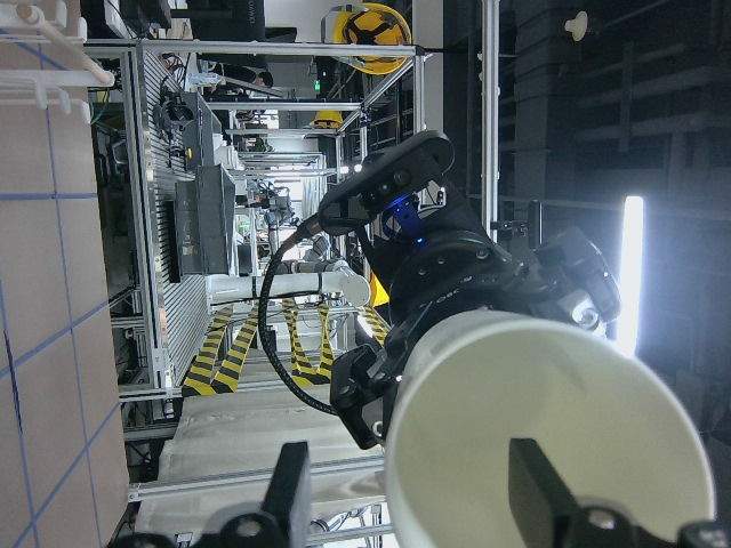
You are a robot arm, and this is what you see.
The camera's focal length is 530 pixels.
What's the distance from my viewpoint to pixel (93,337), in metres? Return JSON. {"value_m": 1.100}
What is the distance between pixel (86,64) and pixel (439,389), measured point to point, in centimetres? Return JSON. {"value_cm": 62.4}
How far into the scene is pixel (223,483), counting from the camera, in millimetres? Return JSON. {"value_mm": 1395}
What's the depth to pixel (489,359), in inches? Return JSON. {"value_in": 7.0}
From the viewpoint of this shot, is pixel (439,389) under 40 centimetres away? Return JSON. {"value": true}
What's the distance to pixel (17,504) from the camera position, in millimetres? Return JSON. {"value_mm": 752}
